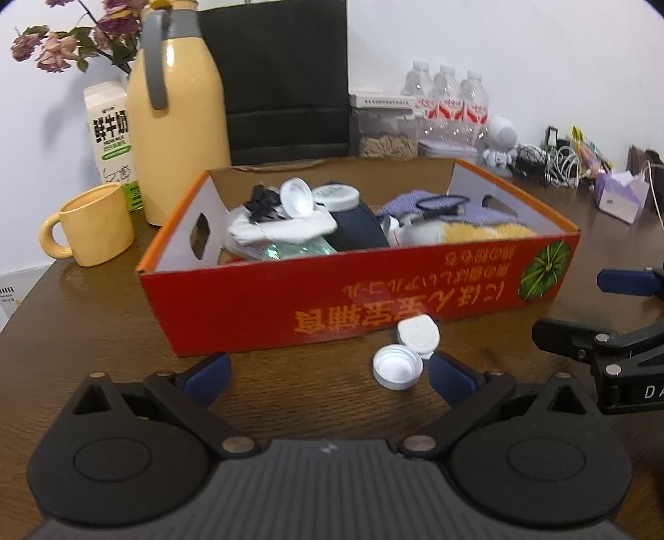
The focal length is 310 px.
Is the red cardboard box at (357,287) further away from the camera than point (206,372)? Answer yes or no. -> yes
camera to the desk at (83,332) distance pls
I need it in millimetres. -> 207 mm
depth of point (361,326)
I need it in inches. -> 7.8 in
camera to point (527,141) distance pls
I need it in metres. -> 0.622 m
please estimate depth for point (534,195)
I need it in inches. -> 19.4 in
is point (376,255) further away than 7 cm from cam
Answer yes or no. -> yes
